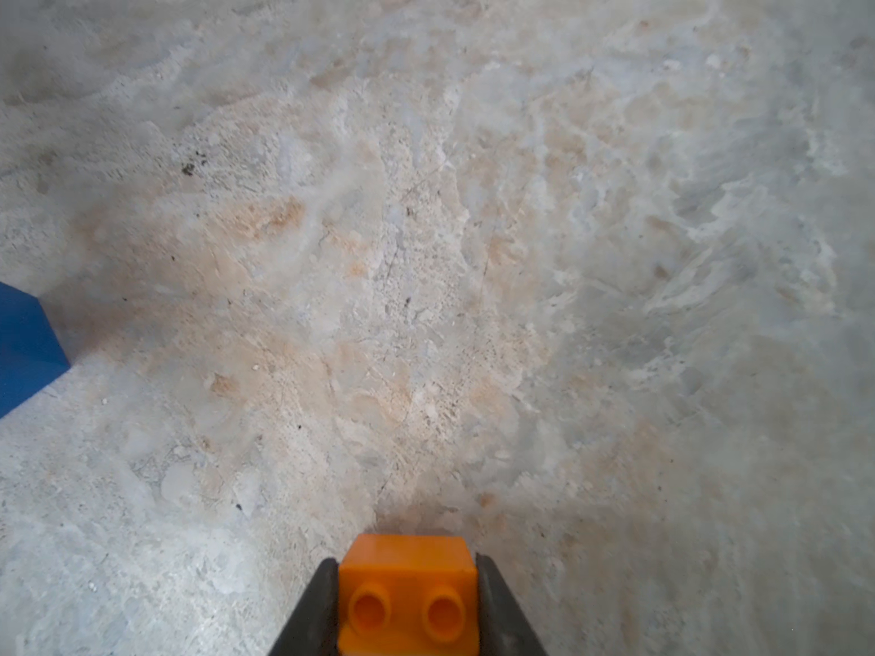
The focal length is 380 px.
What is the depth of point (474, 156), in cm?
14.7
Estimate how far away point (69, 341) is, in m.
0.136
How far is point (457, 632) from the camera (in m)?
0.077
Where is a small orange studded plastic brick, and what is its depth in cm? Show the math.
Position in the image: (407, 579)
Endpoints: (338, 598), (476, 601)
Apparent size = sqrt((476 - 338)^2 + (601 - 598)^2) = 138 px
Real size ≈ 2.9 cm
Depth = focal length * real size / apparent size = 380 * 2.9 / 138 = 8.0 cm
